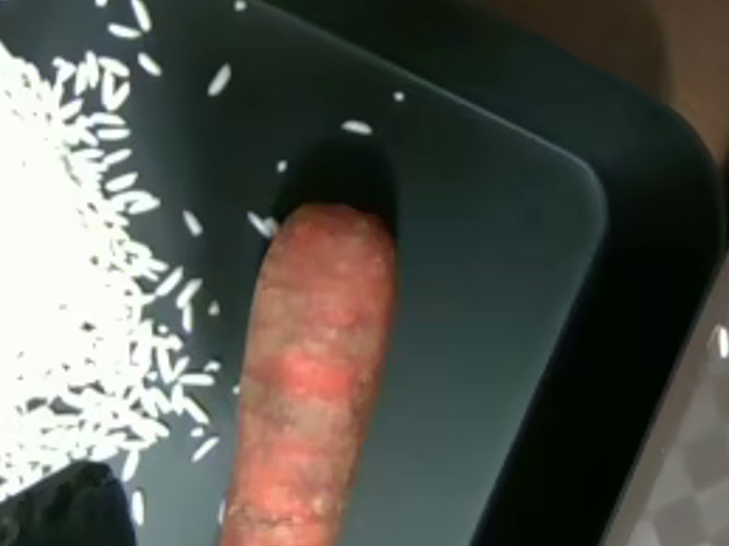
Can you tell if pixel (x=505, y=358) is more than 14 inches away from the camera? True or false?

false

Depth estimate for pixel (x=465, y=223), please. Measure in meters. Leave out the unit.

0.207

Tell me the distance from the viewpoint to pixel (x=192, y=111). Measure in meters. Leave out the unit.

0.198

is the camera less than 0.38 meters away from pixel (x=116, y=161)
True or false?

true

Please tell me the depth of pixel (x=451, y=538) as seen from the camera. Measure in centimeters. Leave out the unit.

21.3

